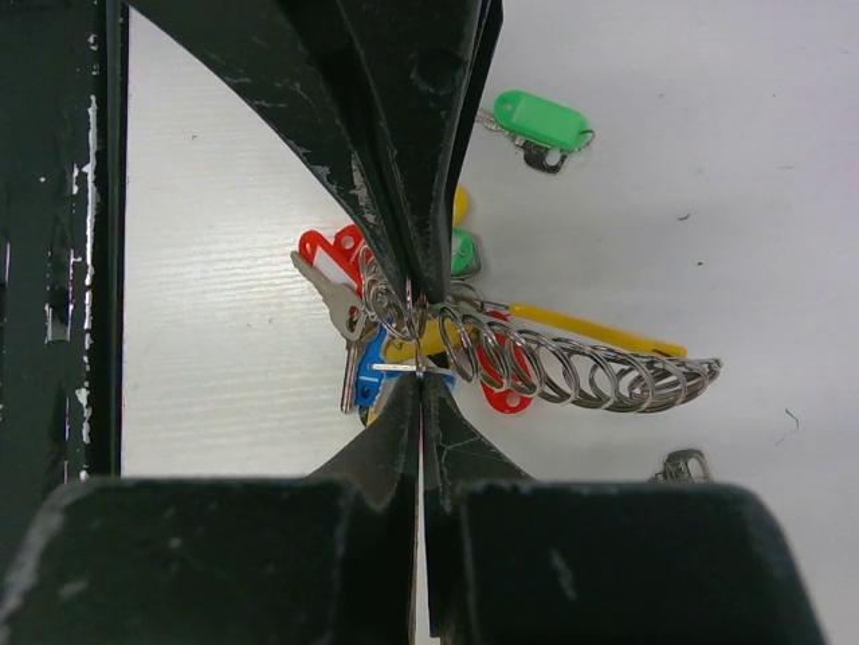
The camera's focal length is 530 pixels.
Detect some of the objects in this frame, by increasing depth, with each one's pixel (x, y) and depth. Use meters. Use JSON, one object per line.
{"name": "silver key", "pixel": [356, 348], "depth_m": 0.232}
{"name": "silver key", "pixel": [348, 316], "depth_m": 0.233}
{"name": "red key tag", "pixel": [314, 247], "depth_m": 0.246}
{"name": "green key tag", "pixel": [538, 125], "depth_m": 0.250}

